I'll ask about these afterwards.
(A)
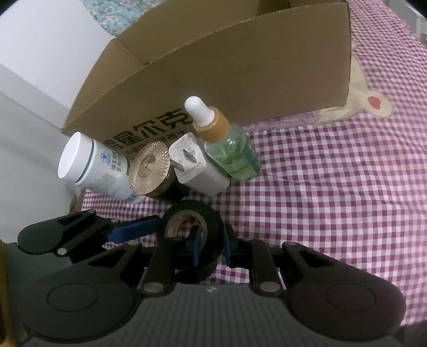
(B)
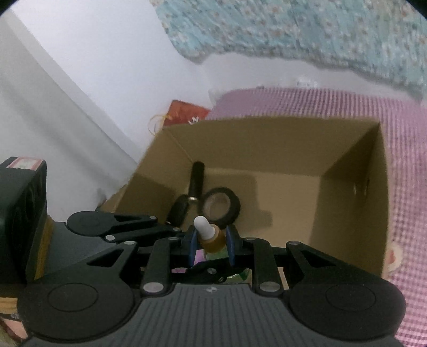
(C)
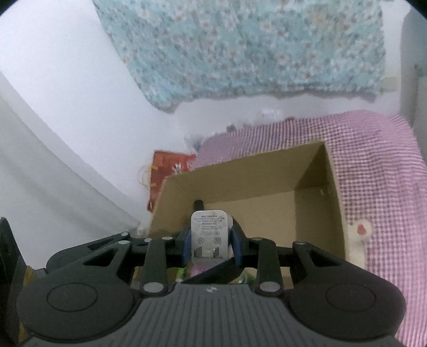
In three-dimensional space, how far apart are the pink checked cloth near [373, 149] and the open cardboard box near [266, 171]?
0.230 m
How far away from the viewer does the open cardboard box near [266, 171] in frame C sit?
0.319 m
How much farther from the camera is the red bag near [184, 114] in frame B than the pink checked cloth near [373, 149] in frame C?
0.563 m
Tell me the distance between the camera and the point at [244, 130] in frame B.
0.240 m
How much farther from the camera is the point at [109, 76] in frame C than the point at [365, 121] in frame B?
0.662 m
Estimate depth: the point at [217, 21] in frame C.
0.610 m
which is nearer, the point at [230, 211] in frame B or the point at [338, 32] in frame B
The point at [230, 211] in frame B
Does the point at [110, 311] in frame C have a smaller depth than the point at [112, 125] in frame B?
Yes
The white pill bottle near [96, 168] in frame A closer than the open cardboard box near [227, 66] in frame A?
No
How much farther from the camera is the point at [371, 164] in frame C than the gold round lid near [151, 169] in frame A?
0.105 m
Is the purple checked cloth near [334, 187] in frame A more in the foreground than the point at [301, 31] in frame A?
No
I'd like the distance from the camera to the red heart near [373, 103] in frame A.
0.137 m
